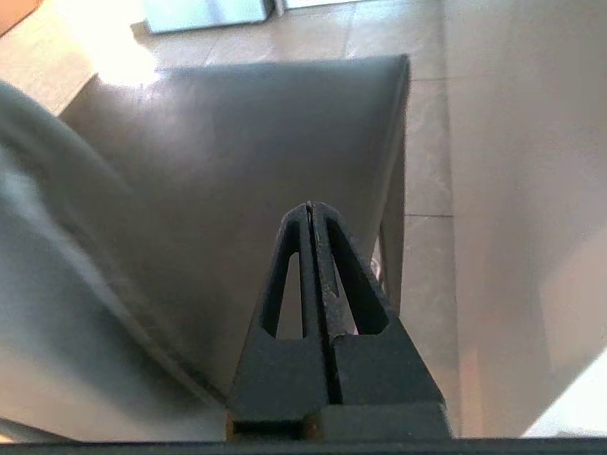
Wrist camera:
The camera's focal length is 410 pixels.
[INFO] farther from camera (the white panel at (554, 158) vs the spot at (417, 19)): spot at (417, 19)
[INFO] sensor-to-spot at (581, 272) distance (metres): 0.22
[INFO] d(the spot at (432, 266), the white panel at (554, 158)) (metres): 0.63
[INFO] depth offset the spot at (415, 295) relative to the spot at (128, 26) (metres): -1.22
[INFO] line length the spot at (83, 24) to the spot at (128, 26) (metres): 0.39
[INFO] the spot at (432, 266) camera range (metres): 0.87
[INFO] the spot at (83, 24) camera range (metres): 2.21
